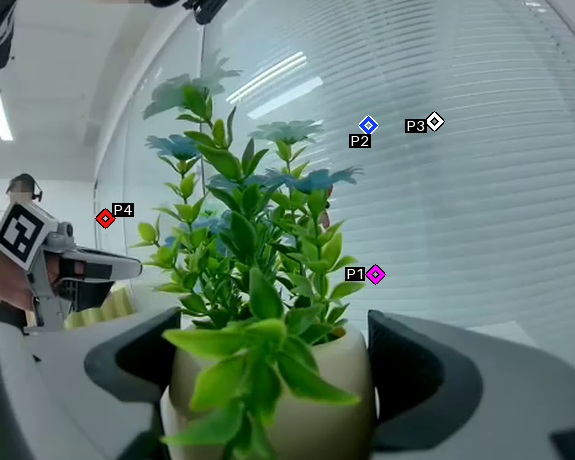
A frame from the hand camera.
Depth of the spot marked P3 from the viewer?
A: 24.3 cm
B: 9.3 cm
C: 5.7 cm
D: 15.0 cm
A
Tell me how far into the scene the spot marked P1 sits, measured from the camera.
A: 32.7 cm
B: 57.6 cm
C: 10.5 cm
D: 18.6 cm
A
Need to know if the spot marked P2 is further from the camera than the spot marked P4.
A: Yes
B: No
B
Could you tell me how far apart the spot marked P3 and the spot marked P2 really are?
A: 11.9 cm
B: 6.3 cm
A
